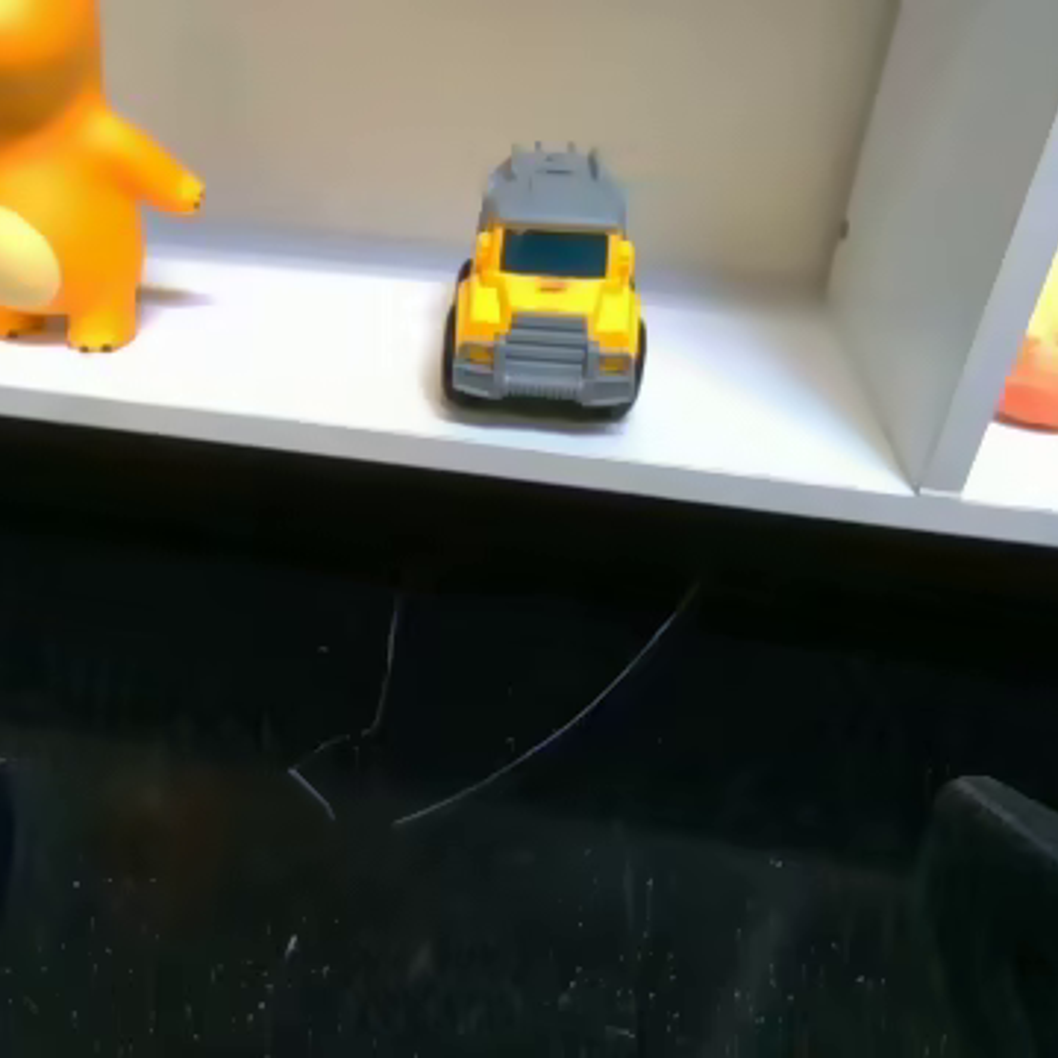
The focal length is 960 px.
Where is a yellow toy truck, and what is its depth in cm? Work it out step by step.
Pixel: (548, 339)
Endpoints: (463, 270), (633, 287)
Apparent size = sqrt((633 - 463)^2 + (287 - 270)^2) = 171 px
Actual size: about 5.3 cm
Distance from the camera = focal length * actual size / apparent size = 960 * 5.3 / 171 = 29.8 cm
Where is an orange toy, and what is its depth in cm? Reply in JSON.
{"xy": [51, 166], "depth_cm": 30.8}
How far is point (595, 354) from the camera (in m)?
0.28
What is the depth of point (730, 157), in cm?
42.4
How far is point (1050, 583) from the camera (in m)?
0.40
